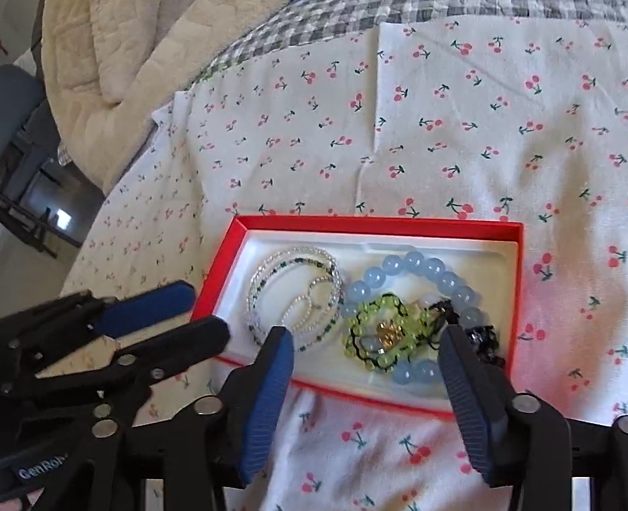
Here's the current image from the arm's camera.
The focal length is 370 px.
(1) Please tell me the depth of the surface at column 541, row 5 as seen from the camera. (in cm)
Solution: about 23.0cm
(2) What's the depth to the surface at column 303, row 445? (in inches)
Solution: about 7.9in
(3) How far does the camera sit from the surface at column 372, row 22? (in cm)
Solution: about 31.7cm
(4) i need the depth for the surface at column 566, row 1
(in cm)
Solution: about 21.9cm
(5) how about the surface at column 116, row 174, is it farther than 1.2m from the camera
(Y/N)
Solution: N
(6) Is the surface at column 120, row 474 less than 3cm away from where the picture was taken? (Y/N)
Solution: N
